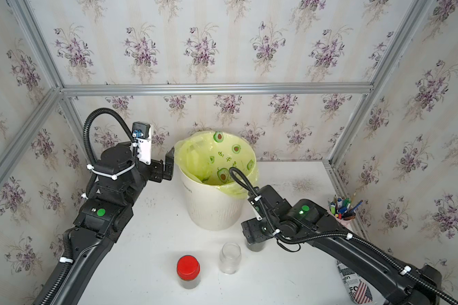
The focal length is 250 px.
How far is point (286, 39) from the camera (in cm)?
87.4
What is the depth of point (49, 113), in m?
0.858
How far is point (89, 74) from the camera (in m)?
0.937
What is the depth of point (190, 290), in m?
0.843
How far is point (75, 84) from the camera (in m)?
0.953
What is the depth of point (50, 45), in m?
0.854
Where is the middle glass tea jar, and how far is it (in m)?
(229, 261), 0.895 m
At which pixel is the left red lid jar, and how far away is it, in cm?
(188, 267), 77.2 cm
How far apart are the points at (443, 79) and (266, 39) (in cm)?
53.8
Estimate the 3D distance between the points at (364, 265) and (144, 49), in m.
0.916
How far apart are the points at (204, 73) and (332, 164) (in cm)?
78.5
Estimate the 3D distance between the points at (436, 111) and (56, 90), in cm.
125.6
